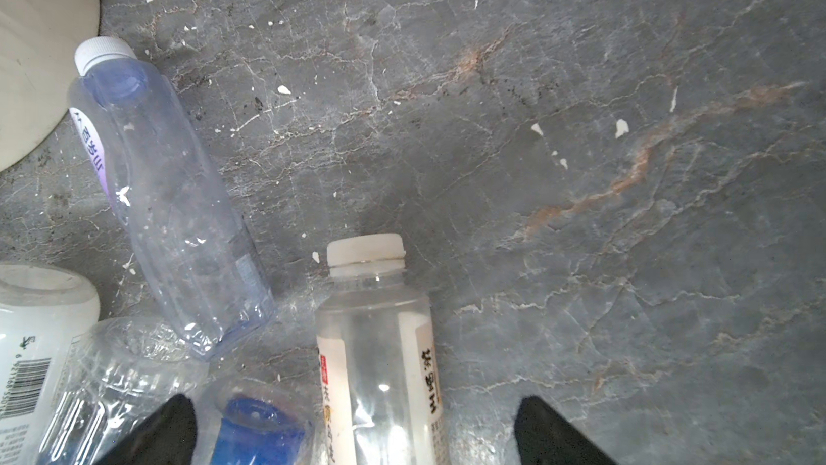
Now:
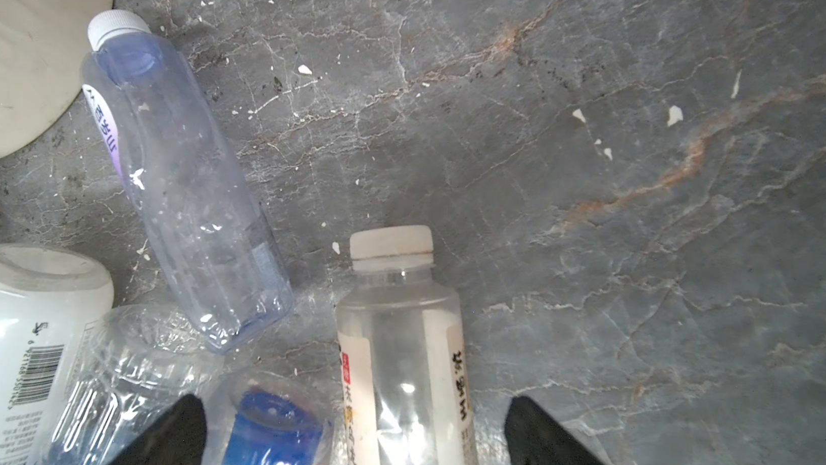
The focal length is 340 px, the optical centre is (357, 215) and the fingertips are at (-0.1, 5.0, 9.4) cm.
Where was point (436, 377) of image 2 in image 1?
[409, 375]
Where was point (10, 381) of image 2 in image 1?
out of view
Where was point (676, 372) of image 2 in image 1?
[631, 363]
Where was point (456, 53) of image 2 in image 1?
[424, 74]
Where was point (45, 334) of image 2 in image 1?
[32, 347]
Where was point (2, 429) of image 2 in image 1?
out of view
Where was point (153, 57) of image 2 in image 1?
[138, 81]
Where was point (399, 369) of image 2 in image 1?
[376, 370]
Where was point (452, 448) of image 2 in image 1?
[426, 443]
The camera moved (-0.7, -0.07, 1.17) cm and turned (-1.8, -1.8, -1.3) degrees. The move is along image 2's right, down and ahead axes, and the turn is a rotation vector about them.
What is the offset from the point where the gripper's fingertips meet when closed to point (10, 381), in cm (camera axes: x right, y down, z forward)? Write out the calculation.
Match in image 1: out of view, so can't triangulate
Depth by eye ≈ 15.4 cm
Right of the camera ≈ -15.7 cm
Down from the camera ≈ 7.1 cm
Offset = (right, down, depth) - fingertips = (-15.7, 7.1, 15.4) - (-0.1, 5.0, 9.4) = (-15.6, 2.1, 6.0) cm
Would closing now pinch that exact spot? no
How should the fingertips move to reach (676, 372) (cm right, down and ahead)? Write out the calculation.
Match in image 1: (631, 363)
Lens distortion: small
Without the rotation = (631, 363) rotated by (1.8, 1.8, 1.3) degrees = (642, 360)
Disparity in x = 642 - 676 = -34 px
Pixels from centre = 642 - 357 = 285 px
Depth = (focal length * move right - pixels from centre * move ahead) / disparity = (340 * (-0.7) - 285 * 1.17) / (-34) = (-238 - 333.45) / (-34) = -571.45 / (-34) = 16.8 cm
Right of the camera ≈ 15.9 cm
Down from the camera ≈ 7.3 cm
Offset = (right, down, depth) - fingertips = (15.9, 7.3, 16.8) - (-0.1, 5.0, 9.4) = (16.0, 2.3, 7.4) cm
Would closing now pinch that exact spot? no
